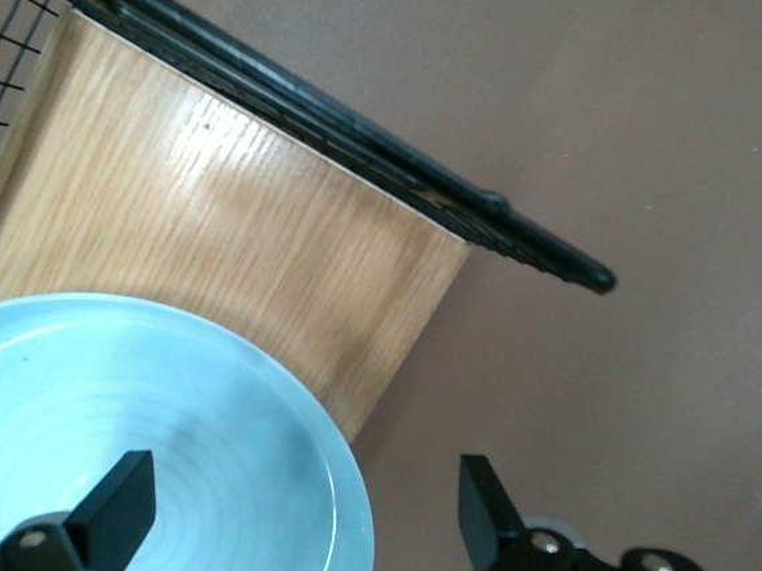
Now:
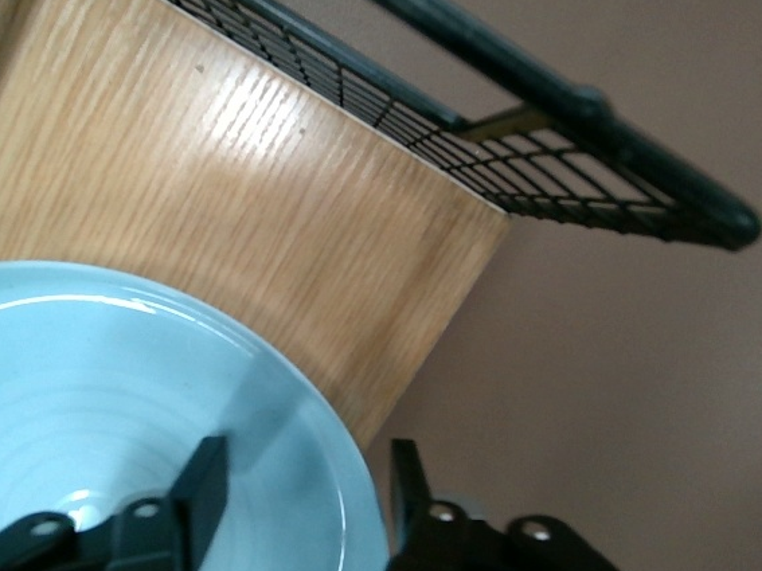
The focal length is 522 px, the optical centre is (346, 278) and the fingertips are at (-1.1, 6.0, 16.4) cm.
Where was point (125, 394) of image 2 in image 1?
[146, 401]
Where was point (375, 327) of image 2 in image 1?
[358, 338]
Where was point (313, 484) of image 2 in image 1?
[308, 475]
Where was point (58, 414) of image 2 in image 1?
[89, 418]
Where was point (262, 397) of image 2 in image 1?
[263, 400]
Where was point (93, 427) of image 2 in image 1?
[119, 429]
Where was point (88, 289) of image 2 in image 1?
[112, 314]
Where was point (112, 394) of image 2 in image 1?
[135, 401]
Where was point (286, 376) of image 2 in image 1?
[284, 383]
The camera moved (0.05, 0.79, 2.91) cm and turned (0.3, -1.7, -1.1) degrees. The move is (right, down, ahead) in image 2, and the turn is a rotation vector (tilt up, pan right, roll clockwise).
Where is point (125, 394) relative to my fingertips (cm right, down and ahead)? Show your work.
In image 1: (146, 401)
Lens distortion: small
Corrected for the turn = (146, 401) rotated by (-0.3, 1.7, 1.1) degrees = (161, 399)
Shift in x = 161 - 125 = 36 px
Pixels from centre = 161 - 346 = -185 px
Depth = (focal length * move right - pixels from centre * move ahead) / shift = (522 * 0.05 - (-185) * 2.91) / 36 = (26.1 - (-538.35)) / 36 = 564.45 / 36 = 15.7 cm
Right of the camera = (x - centre x) * depth / focal length = (125 - 346) * 15.7 / 522 = -6.6 cm
Down from the camera = (y - centre y) * depth / focal length = (394 - 278) * 15.7 / 522 = 3.5 cm
From the fingertips = (right, down, depth) - fingertips = (-6.6, 3.5, 15.7) - (-1.1, 6.0, 16.4) = (-5.5, -2.5, -0.7) cm
Between the fingers? no
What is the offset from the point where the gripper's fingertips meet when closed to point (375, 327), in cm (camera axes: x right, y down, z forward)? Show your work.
In image 1: (358, 338)
Lens distortion: small
Corrected for the turn = (358, 338) rotated by (-0.3, 1.7, 1.1) degrees = (372, 341)
Shift in y = 341 - 327 = 14 px
Pixels from centre = 341 - 278 = 63 px
Depth = (focal length * move down - pixels from centre * move ahead) / shift = (522 * 0.79 - 63 * 2.91) / 14 = (412.38 - 183.33) / 14 = 229.05 / 14 = 16.4 cm
Right of the camera = (x - centre x) * depth / focal length = (375 - 346) * 16.4 / 522 = 0.9 cm
Down from the camera = (y - centre y) * depth / focal length = (327 - 278) * 16.4 / 522 = 1.5 cm
From the fingertips = (right, down, depth) - fingertips = (0.9, 1.5, 16.4) - (-1.1, 6.0, 16.4) = (2.0, -4.5, 0.0) cm
Between the fingers? no
